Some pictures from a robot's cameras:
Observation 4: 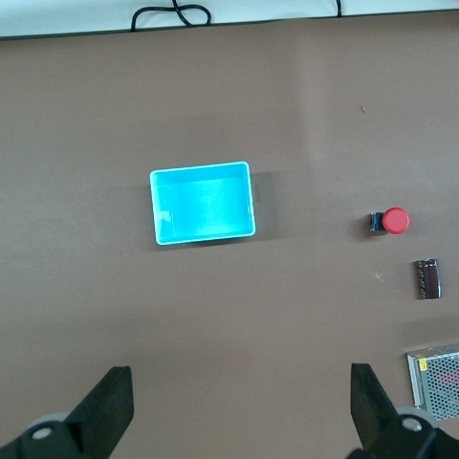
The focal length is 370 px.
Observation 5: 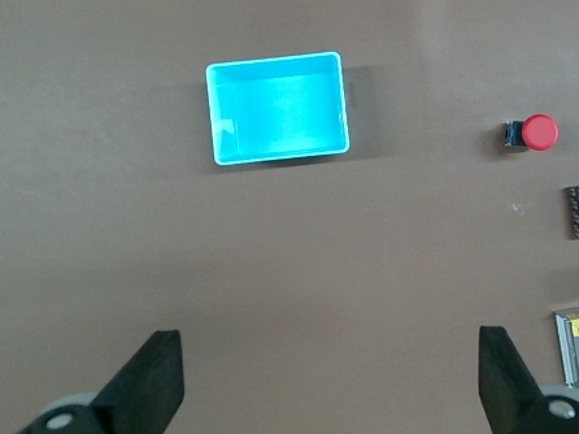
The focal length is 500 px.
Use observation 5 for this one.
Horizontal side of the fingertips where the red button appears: right
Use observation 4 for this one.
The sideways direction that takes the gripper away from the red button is left.
